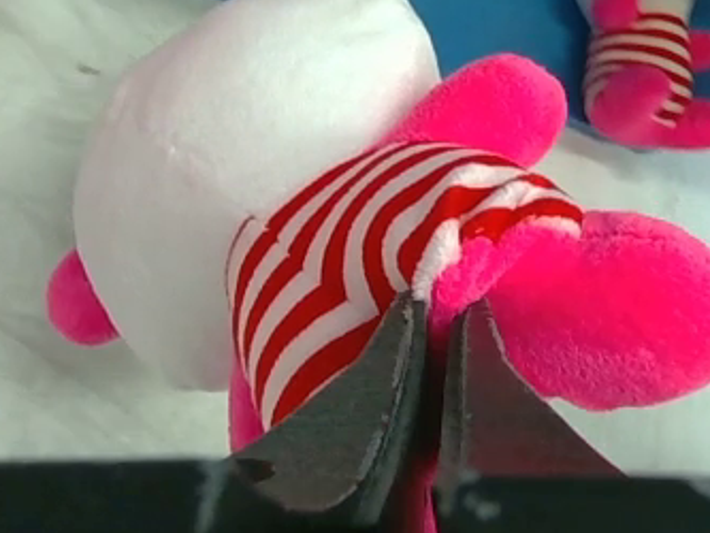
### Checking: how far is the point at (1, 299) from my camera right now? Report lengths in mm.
The point at (1, 299) sits about 321 millimeters away.

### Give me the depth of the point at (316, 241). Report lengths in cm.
Maybe 16.7 centimeters.

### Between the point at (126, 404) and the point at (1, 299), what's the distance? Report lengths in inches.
roughly 2.4 inches

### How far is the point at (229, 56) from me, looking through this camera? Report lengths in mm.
Close to 208 millimeters.

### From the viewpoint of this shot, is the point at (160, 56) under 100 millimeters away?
no

